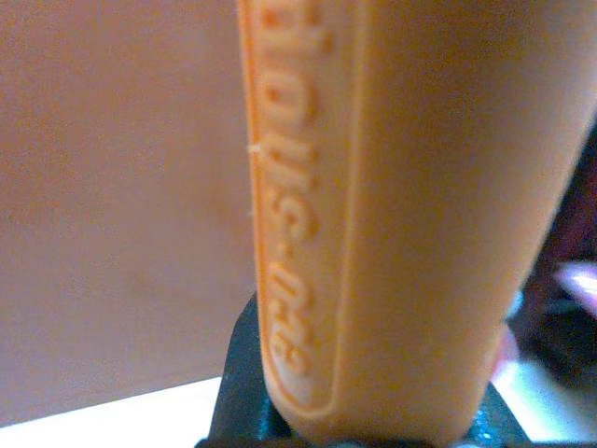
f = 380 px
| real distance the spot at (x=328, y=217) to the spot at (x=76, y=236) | 23.2 in |
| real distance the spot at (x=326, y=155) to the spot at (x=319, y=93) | 0.3 in |
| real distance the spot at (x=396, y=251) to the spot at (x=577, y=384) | 40.1 in |
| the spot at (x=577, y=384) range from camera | 32.3 in |
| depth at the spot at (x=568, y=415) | 31.3 in |
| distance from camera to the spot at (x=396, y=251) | 2.0 in |
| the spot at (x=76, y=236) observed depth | 21.3 in |
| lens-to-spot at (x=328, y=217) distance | 2.1 in |
